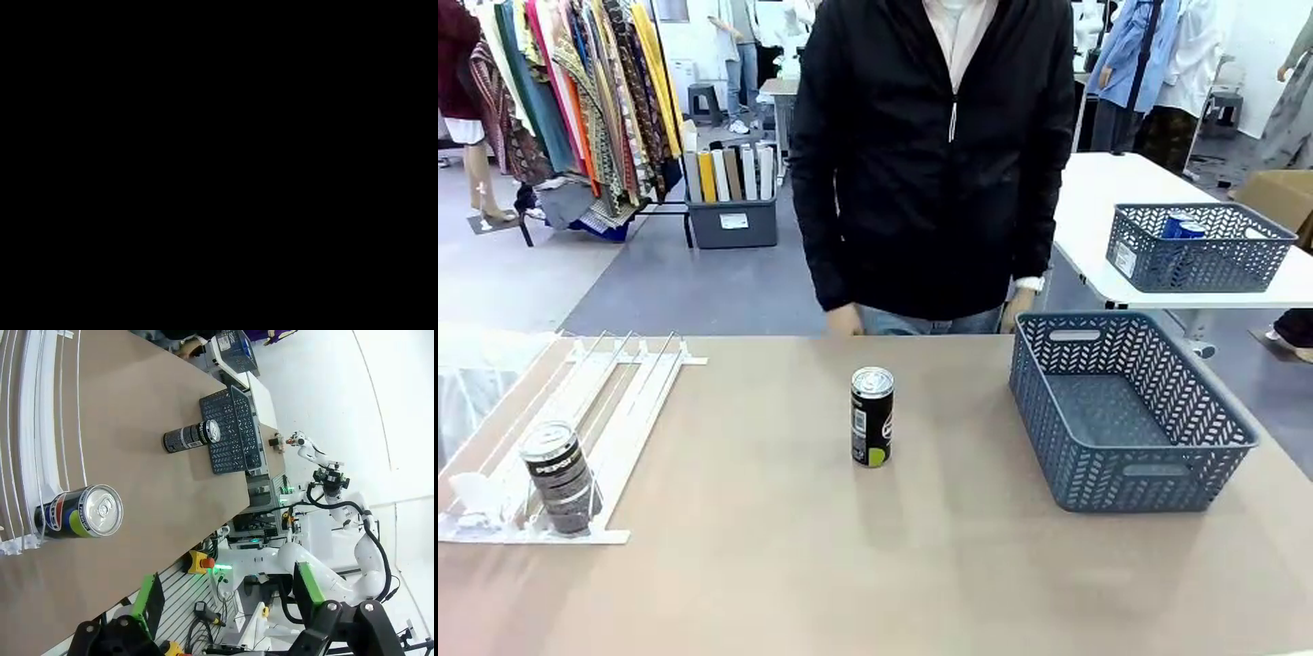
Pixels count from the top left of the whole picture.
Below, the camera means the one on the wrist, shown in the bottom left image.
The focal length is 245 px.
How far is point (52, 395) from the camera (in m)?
0.303
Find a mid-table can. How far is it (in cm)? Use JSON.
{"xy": [193, 435], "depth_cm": 55.1}
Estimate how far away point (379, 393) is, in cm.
352.1
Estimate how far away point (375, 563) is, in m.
0.759
